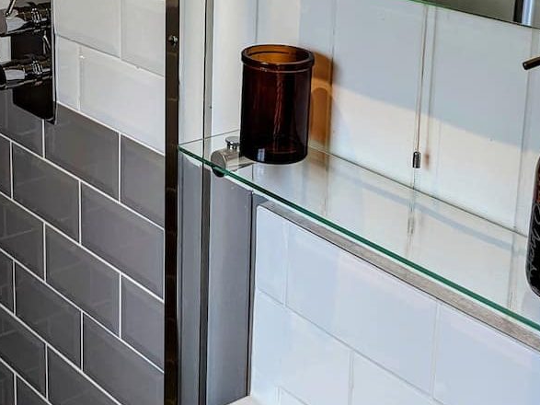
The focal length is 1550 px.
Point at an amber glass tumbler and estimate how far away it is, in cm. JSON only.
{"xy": [275, 103], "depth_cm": 142.4}
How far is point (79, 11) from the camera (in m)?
1.77
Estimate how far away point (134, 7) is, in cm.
166.7
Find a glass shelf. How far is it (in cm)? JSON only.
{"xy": [430, 240], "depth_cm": 131.1}
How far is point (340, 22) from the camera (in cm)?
142.2
